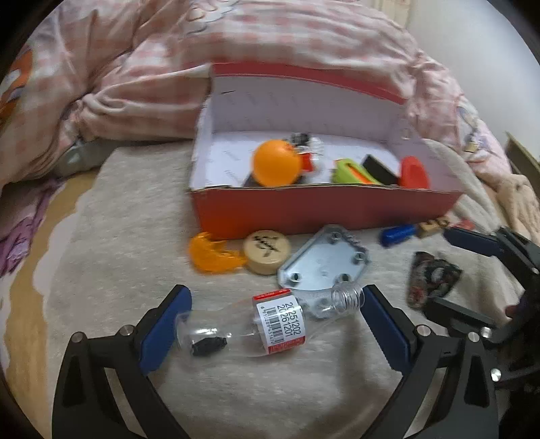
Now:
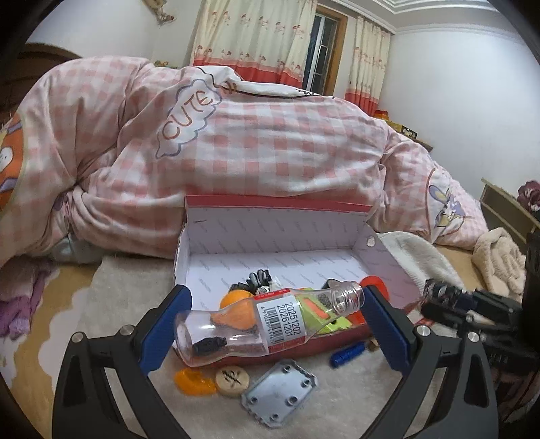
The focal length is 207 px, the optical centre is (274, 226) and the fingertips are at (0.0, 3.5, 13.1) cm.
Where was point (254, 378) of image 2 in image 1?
[294, 249]
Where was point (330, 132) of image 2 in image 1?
[361, 24]
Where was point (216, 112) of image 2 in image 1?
[243, 1]
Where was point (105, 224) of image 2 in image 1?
[119, 107]
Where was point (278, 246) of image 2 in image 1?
[310, 127]
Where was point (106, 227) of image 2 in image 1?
[120, 110]
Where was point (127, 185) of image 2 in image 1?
[146, 68]
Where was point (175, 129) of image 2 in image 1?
[200, 12]
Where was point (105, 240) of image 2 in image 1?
[118, 128]
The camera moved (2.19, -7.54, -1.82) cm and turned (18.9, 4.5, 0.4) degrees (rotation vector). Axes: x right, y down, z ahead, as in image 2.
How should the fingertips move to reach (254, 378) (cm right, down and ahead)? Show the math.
Match in image 1: (294, 249)
Lens distortion: too large to triangulate
Depth by eye: about 15.1 cm
Right of the camera: about -1.8 cm
Down from the camera: about 13.9 cm
Offset = (right, down, depth) - fingertips = (-1.8, 13.9, 15.1) - (0.0, 3.5, 13.1) = (-1.8, 10.4, 2.0) cm
Between the fingers? no
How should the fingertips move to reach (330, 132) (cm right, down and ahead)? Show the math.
Match in image 1: (361, 24)
Lens distortion: too large to triangulate
Depth by eye: about 27.0 cm
Right of the camera: about 8.1 cm
Down from the camera: about -13.6 cm
Offset = (right, down, depth) - fingertips = (8.1, -13.6, 27.0) - (0.0, 3.5, 13.1) = (8.1, -17.1, 13.9) cm
Between the fingers? no
